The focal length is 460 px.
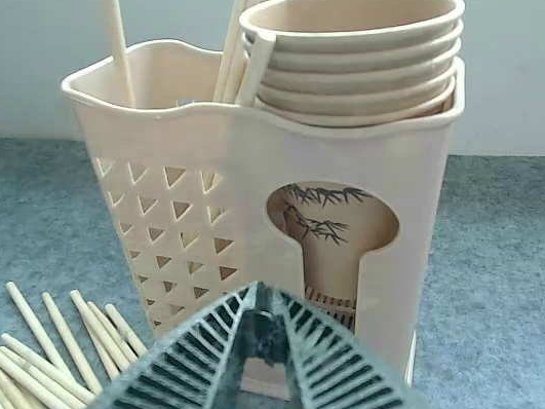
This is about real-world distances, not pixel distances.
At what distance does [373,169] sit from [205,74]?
0.115 m

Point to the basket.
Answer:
(193,218)

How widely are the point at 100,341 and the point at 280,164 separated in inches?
7.16

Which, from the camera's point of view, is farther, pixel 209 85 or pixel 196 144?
pixel 209 85

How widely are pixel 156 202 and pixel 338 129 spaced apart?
0.283 ft

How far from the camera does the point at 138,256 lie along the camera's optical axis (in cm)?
21.8

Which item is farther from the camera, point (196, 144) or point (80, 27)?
point (80, 27)

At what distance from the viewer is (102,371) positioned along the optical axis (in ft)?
0.860

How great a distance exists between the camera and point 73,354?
0.269 metres

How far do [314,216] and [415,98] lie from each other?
5.7 centimetres

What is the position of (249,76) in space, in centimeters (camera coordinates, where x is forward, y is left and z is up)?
(14.5, 0.7, 4.0)

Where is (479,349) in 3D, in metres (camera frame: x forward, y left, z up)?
(0.254, -0.116, -0.081)

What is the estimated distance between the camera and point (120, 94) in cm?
21.2

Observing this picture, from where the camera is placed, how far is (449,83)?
5.85 inches

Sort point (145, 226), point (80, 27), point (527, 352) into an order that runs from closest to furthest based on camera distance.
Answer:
point (145, 226)
point (527, 352)
point (80, 27)

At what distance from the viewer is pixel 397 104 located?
14.0cm

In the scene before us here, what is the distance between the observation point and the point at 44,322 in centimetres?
29.7

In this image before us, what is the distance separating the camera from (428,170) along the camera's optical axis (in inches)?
5.87
